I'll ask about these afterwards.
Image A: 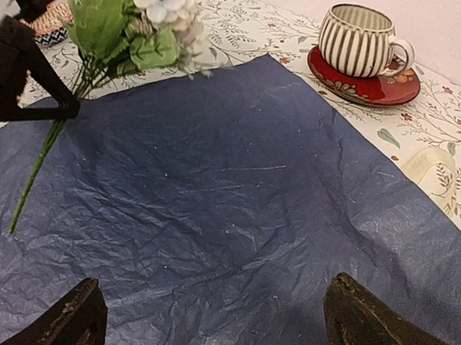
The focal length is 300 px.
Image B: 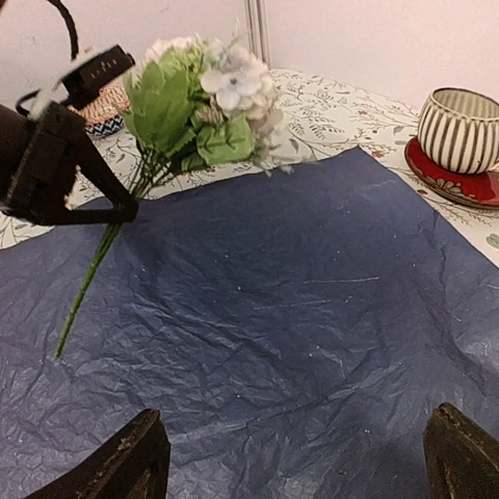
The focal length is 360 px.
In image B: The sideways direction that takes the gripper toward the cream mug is right.
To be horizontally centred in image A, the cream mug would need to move left.
